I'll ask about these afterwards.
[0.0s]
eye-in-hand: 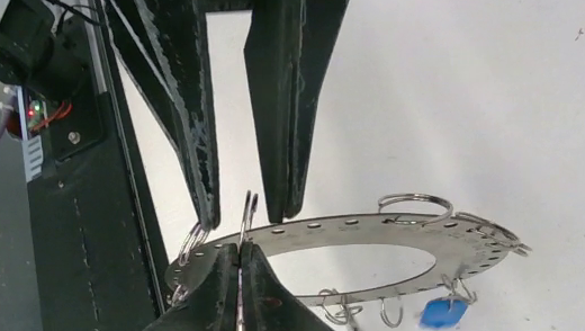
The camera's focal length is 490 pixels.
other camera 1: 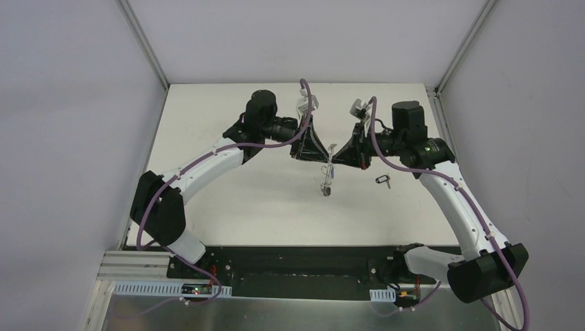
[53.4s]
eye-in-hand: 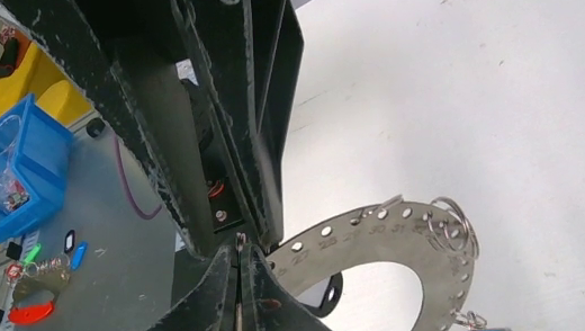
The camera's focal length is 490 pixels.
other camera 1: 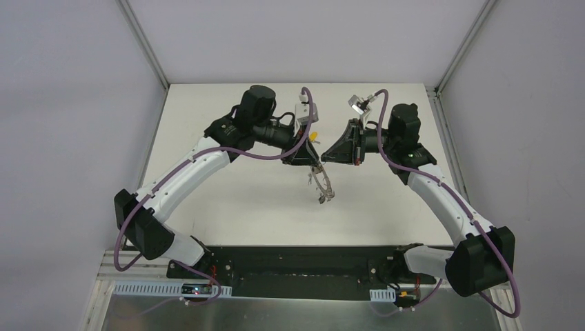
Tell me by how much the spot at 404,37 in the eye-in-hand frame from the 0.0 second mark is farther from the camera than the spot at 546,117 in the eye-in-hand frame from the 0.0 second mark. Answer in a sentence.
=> The camera's distance to the spot at 404,37 in the eye-in-hand frame from the 0.0 second mark is greater than its distance to the spot at 546,117 in the eye-in-hand frame from the 0.0 second mark by 63 mm.
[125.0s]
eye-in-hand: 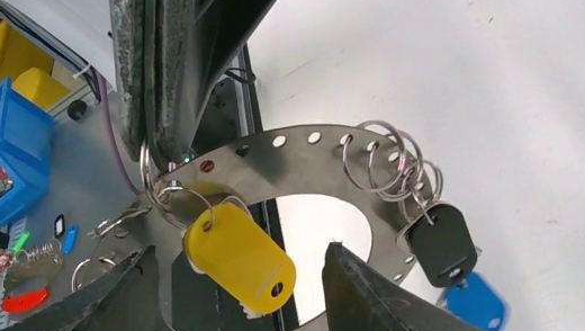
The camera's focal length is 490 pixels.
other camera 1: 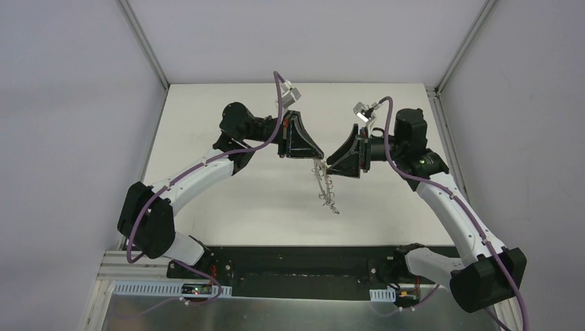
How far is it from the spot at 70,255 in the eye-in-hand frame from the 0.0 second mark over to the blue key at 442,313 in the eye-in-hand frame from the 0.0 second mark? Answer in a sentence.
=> The Euclidean distance from the spot at 70,255 in the eye-in-hand frame from the 0.0 second mark to the blue key at 442,313 in the eye-in-hand frame from the 0.0 second mark measures 368 mm.
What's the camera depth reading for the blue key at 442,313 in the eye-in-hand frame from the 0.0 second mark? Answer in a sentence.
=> The distance between the lens and the blue key at 442,313 in the eye-in-hand frame from the 0.0 second mark is 376 mm.
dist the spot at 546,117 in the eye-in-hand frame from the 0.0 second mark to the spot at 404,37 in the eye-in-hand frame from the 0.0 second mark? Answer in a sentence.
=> The estimated distance from the spot at 404,37 in the eye-in-hand frame from the 0.0 second mark to the spot at 546,117 in the eye-in-hand frame from the 0.0 second mark is 143 mm.
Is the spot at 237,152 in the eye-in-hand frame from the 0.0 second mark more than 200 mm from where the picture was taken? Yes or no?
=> yes
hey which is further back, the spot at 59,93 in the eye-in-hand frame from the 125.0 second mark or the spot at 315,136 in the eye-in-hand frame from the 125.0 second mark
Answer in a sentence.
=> Comparing the spot at 59,93 in the eye-in-hand frame from the 125.0 second mark with the spot at 315,136 in the eye-in-hand frame from the 125.0 second mark, the object at greater depth is the spot at 59,93 in the eye-in-hand frame from the 125.0 second mark.
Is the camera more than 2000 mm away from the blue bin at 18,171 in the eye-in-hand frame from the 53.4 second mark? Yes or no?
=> no
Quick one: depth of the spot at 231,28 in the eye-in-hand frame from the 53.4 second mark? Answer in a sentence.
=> Looking through the camera, the spot at 231,28 in the eye-in-hand frame from the 53.4 second mark is about 128 mm away.
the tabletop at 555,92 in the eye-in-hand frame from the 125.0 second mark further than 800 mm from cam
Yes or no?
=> no
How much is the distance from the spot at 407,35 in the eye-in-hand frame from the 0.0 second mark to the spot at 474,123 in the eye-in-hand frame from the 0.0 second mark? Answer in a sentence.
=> The spot at 407,35 in the eye-in-hand frame from the 0.0 second mark and the spot at 474,123 in the eye-in-hand frame from the 0.0 second mark sit about 109 mm from each other.
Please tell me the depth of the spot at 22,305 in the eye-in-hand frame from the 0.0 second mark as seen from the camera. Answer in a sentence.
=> The spot at 22,305 in the eye-in-hand frame from the 0.0 second mark appears at a camera distance of 484 mm.
